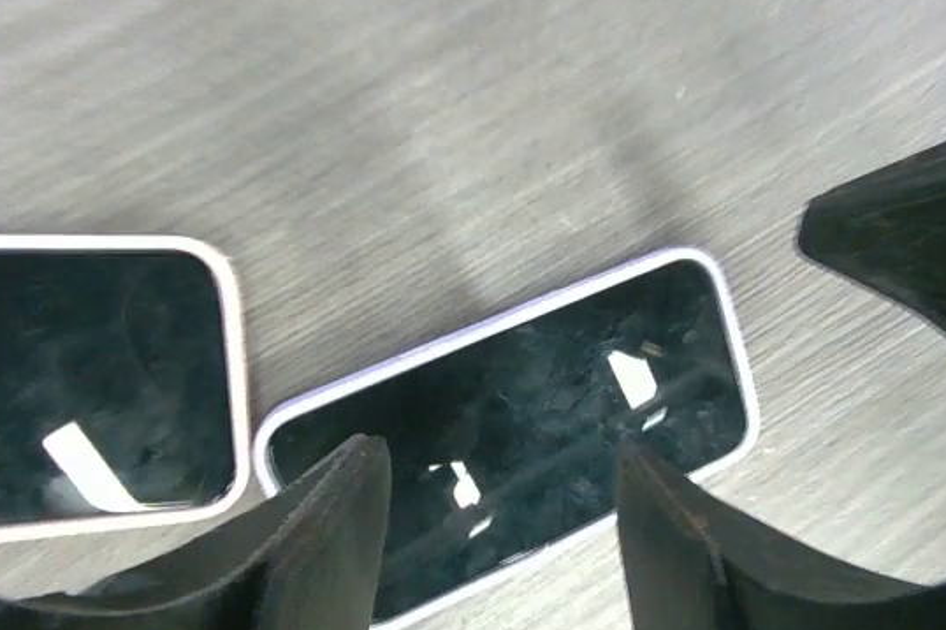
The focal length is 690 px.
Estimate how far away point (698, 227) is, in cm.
22.7
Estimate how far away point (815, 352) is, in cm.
24.7
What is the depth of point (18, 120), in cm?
16.9
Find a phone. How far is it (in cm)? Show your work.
Pixel: (101, 370)
Edge pixels: (100, 238), (100, 530)
Apparent size = 530 − 238 = 292 px
Physical size ≈ 7.5 cm
Distance from the camera = focal length × physical size ÷ apparent size = 690 × 7.5 ÷ 292 = 17.7 cm
